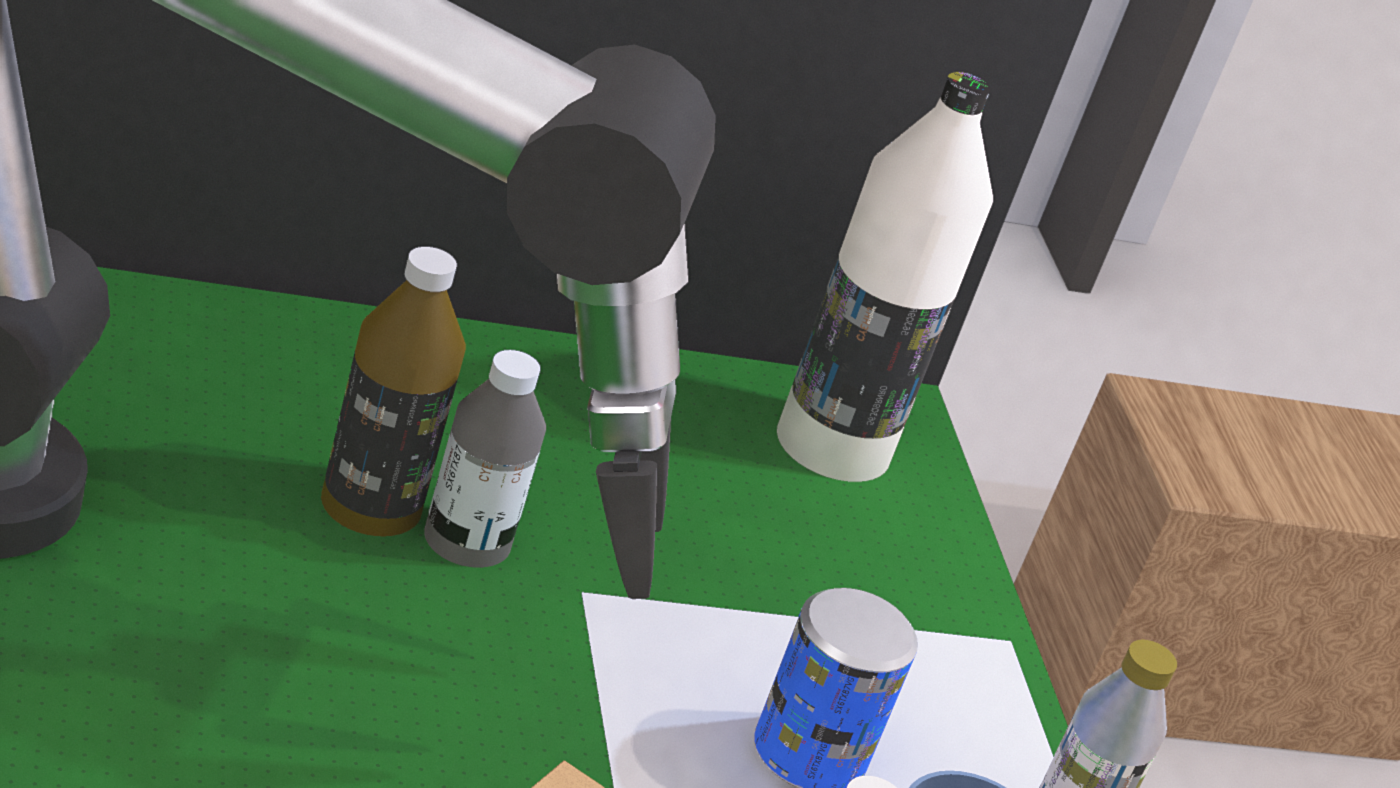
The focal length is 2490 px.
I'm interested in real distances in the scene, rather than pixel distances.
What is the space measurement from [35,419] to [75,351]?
0.053 m

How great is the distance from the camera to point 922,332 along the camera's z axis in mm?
1752

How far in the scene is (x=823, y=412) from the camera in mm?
1793

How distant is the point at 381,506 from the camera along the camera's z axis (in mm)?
1607

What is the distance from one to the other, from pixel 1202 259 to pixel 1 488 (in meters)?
3.081

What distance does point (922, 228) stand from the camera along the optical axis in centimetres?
169.8

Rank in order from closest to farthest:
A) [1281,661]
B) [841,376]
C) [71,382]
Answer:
[71,382] → [841,376] → [1281,661]

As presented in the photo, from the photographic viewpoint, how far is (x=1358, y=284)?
172.11 inches

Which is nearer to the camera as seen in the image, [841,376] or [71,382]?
[71,382]

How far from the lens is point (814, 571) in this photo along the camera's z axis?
5.638 ft

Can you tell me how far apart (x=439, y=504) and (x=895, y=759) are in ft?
1.099

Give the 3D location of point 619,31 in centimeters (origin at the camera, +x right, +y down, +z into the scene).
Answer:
(-5.7, -25.6, 175.8)

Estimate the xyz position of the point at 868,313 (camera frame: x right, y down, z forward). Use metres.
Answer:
(0.118, -0.056, 1.741)

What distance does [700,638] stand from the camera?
1.625 metres

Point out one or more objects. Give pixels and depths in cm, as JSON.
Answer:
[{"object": "bottle", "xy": [1117, 724], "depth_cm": 147.5}]

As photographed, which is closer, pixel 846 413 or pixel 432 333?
pixel 432 333

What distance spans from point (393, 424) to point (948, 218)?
408 millimetres

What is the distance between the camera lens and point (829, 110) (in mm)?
1823
